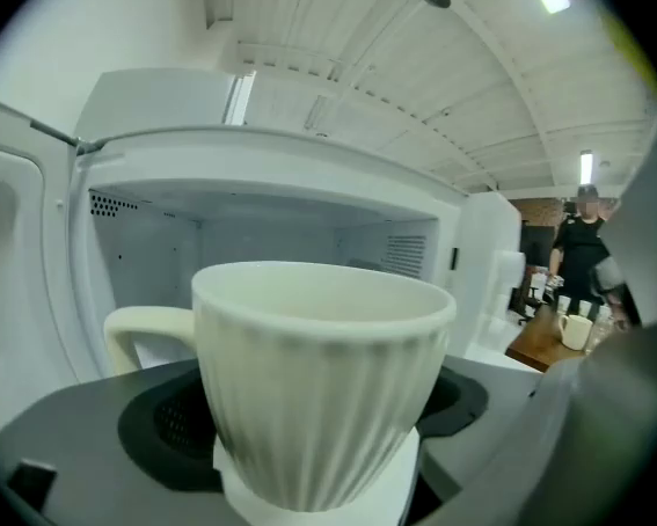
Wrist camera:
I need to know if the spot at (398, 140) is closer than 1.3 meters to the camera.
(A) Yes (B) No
B
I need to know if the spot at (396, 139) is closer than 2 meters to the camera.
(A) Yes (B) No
B
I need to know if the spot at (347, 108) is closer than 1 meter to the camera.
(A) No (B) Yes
A
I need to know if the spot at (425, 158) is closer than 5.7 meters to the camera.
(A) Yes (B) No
A
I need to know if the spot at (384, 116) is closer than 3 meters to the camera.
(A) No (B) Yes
B
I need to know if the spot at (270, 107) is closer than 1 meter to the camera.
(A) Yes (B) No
B
